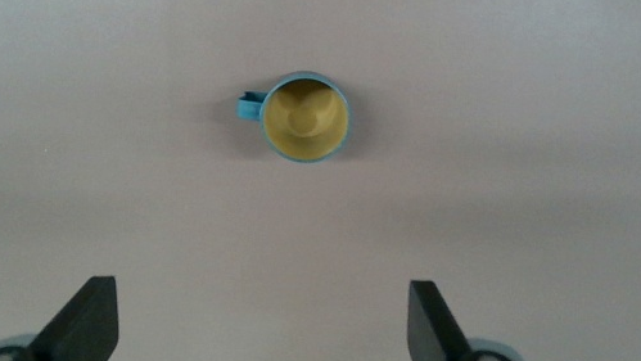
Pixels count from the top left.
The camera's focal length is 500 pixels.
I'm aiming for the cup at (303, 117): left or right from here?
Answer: right
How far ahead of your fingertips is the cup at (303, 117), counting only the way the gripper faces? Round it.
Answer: 38 cm
